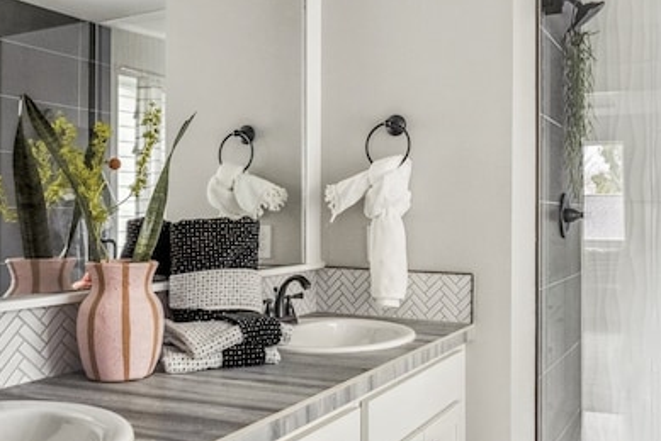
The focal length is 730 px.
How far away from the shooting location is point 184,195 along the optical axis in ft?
6.27

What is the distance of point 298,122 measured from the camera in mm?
2335

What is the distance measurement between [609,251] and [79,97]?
1888mm

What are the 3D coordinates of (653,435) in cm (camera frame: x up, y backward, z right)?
(-75, -251, 112)

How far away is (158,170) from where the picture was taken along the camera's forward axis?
1740mm

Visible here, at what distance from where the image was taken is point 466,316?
2.20 metres

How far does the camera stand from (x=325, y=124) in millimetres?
2442

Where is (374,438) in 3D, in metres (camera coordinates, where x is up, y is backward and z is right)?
(-0.48, -1.57, 0.10)

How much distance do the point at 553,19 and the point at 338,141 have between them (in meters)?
0.83

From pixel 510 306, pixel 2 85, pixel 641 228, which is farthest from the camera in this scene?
pixel 641 228

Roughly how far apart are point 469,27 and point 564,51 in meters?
0.56

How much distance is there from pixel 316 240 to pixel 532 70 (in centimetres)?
89

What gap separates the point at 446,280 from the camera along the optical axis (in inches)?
87.8

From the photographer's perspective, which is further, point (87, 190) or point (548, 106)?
point (548, 106)

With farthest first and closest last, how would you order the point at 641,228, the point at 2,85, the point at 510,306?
1. the point at 641,228
2. the point at 510,306
3. the point at 2,85

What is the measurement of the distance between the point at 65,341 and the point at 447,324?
3.74 ft

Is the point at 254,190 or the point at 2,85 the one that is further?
the point at 254,190

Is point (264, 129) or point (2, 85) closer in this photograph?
point (2, 85)

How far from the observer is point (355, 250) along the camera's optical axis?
2398 millimetres

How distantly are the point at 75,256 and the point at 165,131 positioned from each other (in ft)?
1.41

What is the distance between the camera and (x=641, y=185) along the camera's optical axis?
2536mm

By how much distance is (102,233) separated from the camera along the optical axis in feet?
5.16

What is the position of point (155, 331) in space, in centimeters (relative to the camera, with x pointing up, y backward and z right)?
(-22, -145, -35)
